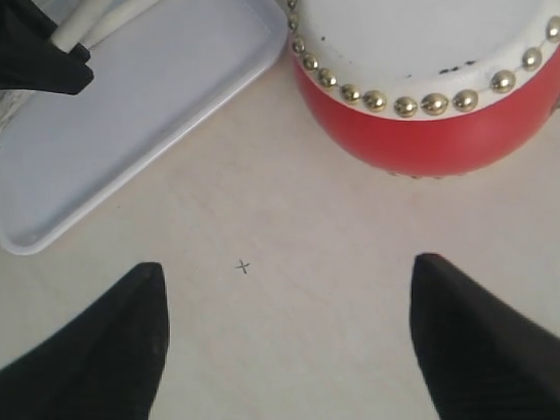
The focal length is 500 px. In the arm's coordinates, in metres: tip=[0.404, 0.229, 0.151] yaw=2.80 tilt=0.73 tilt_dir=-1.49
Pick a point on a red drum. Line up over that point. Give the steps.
Red drum: at (445, 140)
Where the gripper would land: (383, 304)
Gap right in the image ≈ 0.039 m
Gap up in the image ≈ 0.067 m
Image right, in the arm's axes = (cos(yaw), sin(yaw)) = (cos(2.80), sin(2.80)) = (-0.942, 0.335)
Image up, in the arm's axes = (-sin(yaw), cos(yaw)) = (-0.335, -0.942)
Move = gap right * image right + gap up * image up = 0.039 * (-0.942, 0.335) + 0.067 * (-0.335, -0.942) = (-0.059, -0.050) m
New position = tip + move = (0.404, 0.229) + (-0.059, -0.050) = (0.345, 0.179) m
Length of the move = sqrt((-0.059)^2 + (-0.050)^2) = 0.077 m
Lined up before the move (within 0.02 m)? 0.077 >= 0.02, so no
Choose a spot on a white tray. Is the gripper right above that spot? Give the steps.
White tray: at (149, 125)
Where the gripper would land: (383, 304)
Gap right in the image ≈ -0.161 m
Gap up in the image ≈ 0.122 m
Image right, in the arm's axes = (cos(yaw), sin(yaw)) = (cos(2.80), sin(2.80)) = (-0.942, 0.335)
Image up, in the arm's axes = (-sin(yaw), cos(yaw)) = (-0.335, -0.942)
Move = gap right * image right + gap up * image up = -0.161 * (-0.942, 0.335) + 0.122 * (-0.335, -0.942) = (0.111, -0.169) m
New position = tip + move = (0.404, 0.229) + (0.111, -0.169) = (0.515, 0.060) m
Length of the move = sqrt(0.111^2 + (-0.169)^2) = 0.202 m
Lined up (within 0.02 m)? 0.202 >= 0.02, so no
